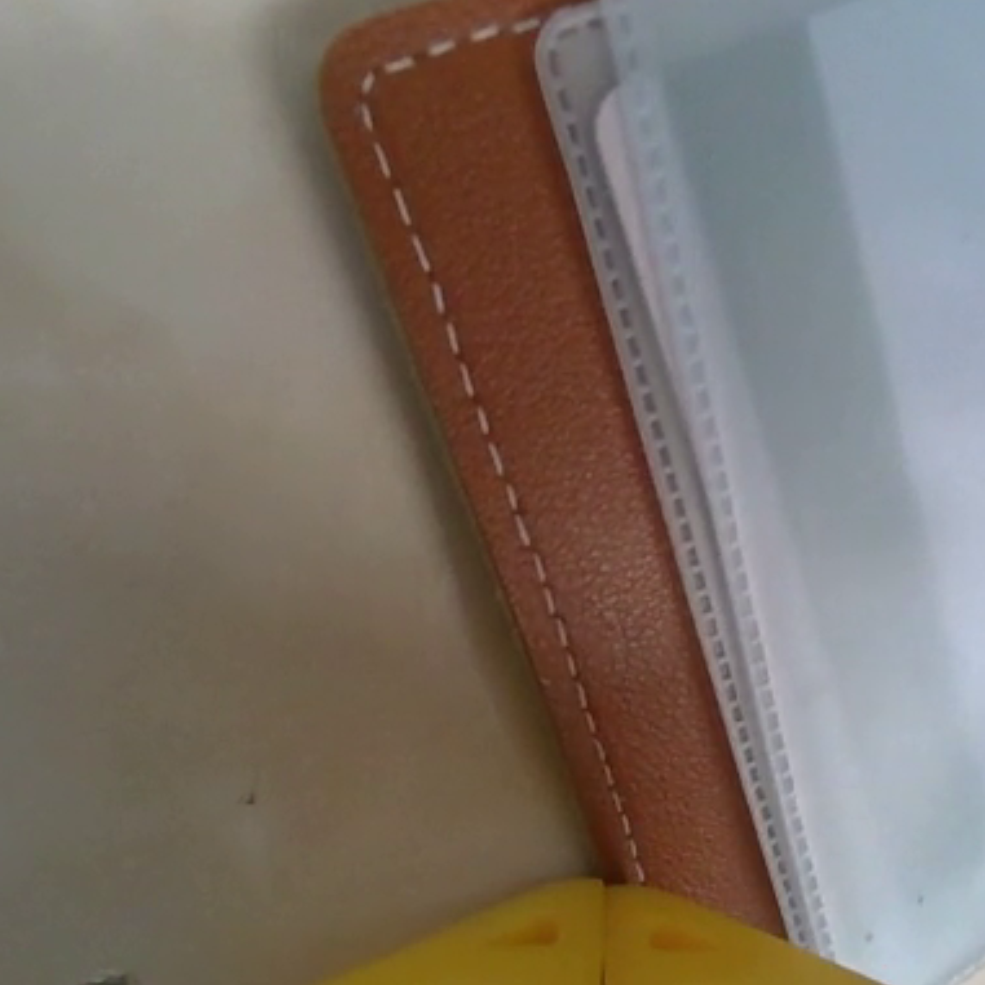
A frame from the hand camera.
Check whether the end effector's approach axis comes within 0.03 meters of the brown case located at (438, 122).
no
